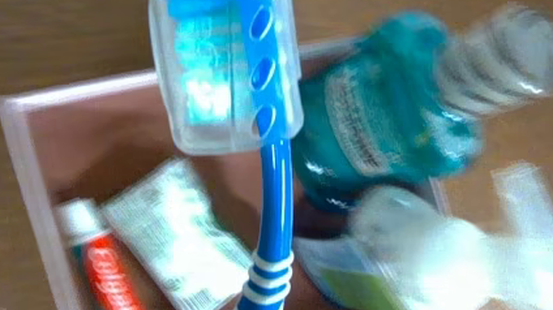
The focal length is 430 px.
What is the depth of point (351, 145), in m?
0.224
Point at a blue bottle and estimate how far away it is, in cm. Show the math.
Location: (397, 102)
Edge pixels: (400, 15), (451, 175)
Span in pixels = sqrt((451 - 400)^2 + (175 - 15)^2) = 168 px
Physical span: about 7.3 cm
Depth = focal length * physical span / span in pixels = 430 * 7.3 / 168 = 18.7 cm
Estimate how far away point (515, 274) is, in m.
0.148
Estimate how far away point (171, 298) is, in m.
0.244
